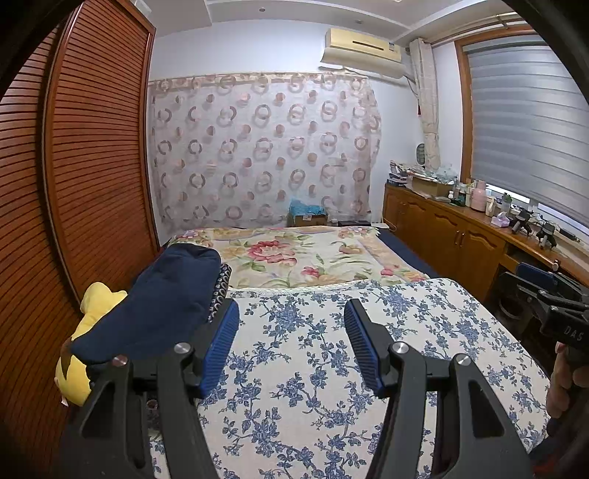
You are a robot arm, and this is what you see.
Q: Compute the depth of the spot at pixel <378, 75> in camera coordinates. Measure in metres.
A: It's roughly 1.757 metres from the lens.
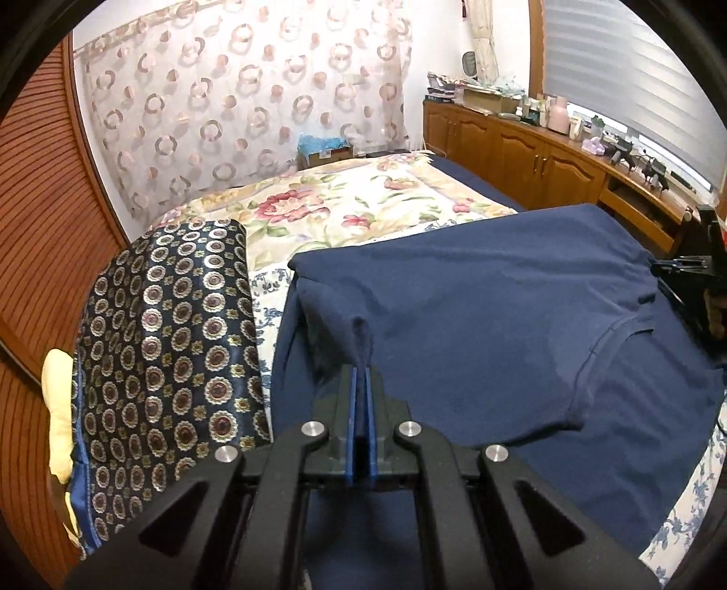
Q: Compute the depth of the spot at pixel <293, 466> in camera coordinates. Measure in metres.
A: It's roughly 0.060 metres from the lens.
